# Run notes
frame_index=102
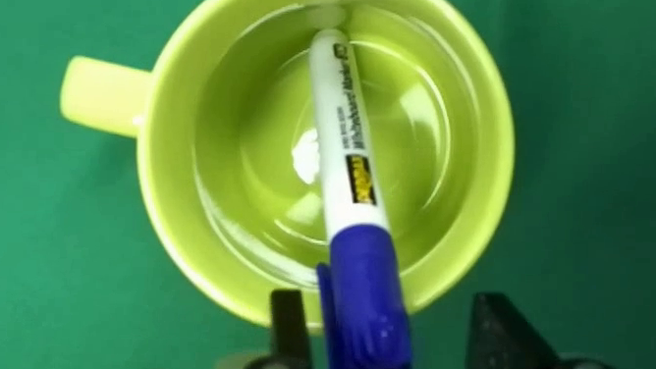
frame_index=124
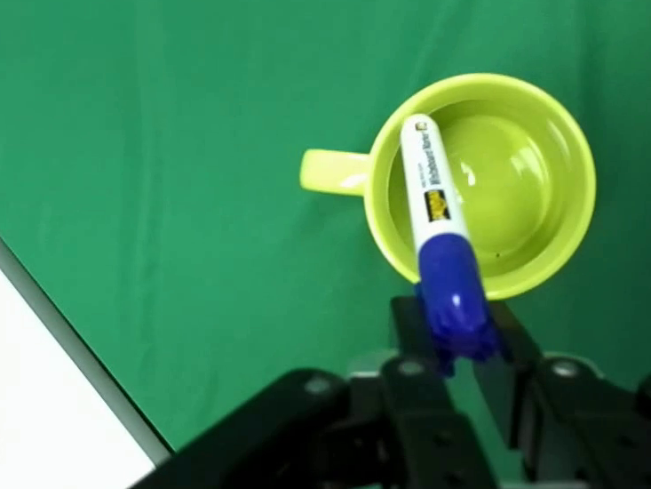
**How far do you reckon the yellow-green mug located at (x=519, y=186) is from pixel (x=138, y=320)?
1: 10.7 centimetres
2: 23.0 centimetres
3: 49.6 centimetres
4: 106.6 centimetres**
2

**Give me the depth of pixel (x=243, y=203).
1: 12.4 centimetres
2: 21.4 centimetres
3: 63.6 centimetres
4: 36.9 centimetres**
4

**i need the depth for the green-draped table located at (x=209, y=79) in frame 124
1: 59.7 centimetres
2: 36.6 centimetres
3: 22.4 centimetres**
2

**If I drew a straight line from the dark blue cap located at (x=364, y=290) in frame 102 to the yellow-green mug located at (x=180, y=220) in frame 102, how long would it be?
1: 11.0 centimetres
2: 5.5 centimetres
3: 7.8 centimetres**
2

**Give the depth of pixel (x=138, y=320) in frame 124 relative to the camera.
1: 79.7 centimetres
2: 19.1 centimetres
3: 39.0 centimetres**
3

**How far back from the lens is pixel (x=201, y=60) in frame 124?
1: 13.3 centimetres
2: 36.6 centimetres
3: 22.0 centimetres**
2

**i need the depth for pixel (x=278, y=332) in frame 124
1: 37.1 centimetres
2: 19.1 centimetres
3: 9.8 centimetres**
1

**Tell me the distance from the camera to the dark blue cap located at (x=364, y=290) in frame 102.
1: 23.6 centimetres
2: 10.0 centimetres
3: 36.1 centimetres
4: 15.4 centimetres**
4

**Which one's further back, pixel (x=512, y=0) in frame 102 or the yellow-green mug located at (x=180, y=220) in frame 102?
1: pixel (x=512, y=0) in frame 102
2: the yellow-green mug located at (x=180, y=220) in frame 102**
1

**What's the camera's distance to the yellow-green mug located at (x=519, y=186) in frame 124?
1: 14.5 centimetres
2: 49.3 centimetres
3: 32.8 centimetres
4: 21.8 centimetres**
3

